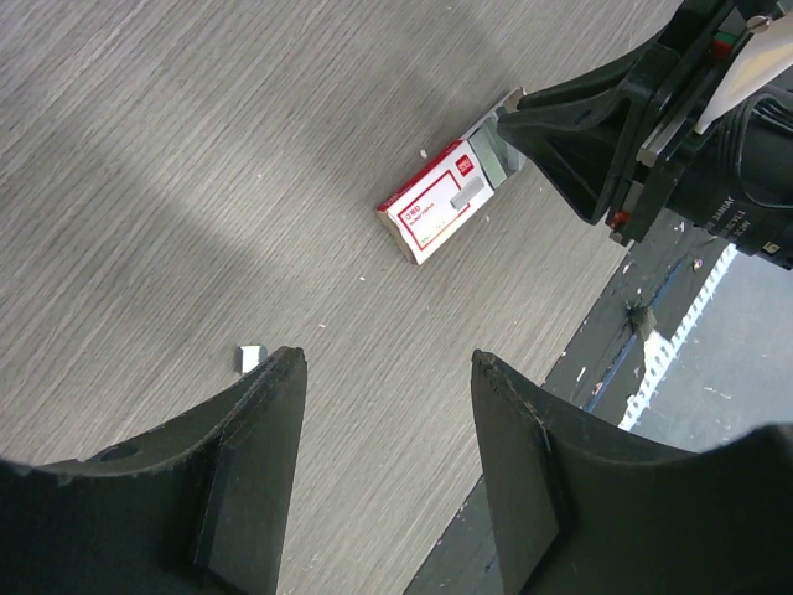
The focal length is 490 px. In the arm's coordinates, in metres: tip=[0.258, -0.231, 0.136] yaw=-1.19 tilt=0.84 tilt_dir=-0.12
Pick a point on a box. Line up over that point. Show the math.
Box: pixel (430, 207)
Going straight down, the gripper lands at: (278, 301)
Error right in the image ≈ 0.084 m
Error up in the image ≈ 0.049 m
Image right, in the arm's axes = (cos(yaw), sin(yaw)) = (cos(-1.19), sin(-1.19)) = (0.372, -0.928)
Image up, in the arm's axes = (-sin(yaw), cos(yaw)) = (0.928, 0.372)
Move = error right * image right + error up * image up = 0.084 * (0.372, -0.928) + 0.049 * (0.928, 0.372) = (0.077, -0.060) m
New position = tip + move = (0.258, -0.231) + (0.077, -0.060) = (0.335, -0.291) m
Length of the move = sqrt(0.077^2 + (-0.060)^2) = 0.098 m
Lined up to begin with (within 0.02 m)? 0.098 >= 0.02, so no
